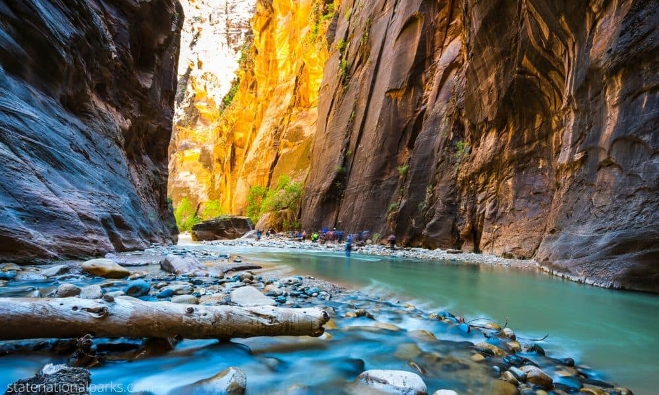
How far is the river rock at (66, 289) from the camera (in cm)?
291.4
